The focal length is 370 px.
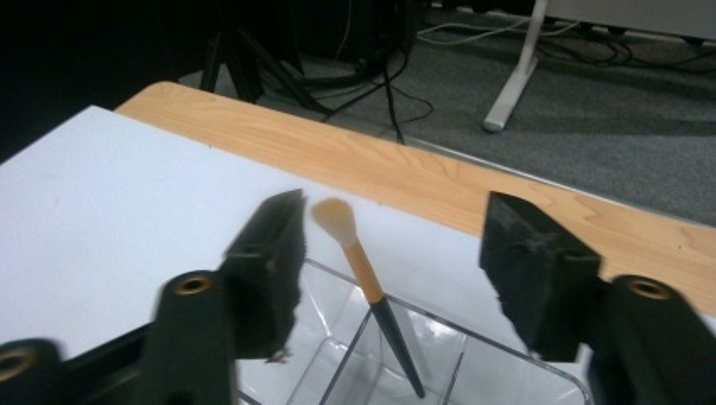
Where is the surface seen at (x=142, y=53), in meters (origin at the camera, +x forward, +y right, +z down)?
(1.143, -0.673, -0.468)

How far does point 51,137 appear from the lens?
0.42 meters

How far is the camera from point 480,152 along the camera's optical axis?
125.6 cm

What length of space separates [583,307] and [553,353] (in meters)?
0.01

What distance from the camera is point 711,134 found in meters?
1.23

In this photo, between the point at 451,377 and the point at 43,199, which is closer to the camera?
the point at 451,377

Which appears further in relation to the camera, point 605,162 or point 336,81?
point 336,81

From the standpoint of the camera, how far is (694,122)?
1268 millimetres

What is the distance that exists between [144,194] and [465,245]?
296 mm

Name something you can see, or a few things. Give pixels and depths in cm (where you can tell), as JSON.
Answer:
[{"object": "clear organizer", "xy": [473, 372]}, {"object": "makeup brush", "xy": [368, 282], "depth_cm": 14.3}]

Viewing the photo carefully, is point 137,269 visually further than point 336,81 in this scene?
No

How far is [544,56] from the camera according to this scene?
1.59 metres

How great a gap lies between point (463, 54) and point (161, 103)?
4.863 ft

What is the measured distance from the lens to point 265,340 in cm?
7.5

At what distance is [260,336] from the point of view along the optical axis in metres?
0.07

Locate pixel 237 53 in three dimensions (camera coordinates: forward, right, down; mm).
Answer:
(1351, -444, -551)

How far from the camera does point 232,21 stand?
128.0 centimetres

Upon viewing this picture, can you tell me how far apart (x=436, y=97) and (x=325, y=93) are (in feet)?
1.50
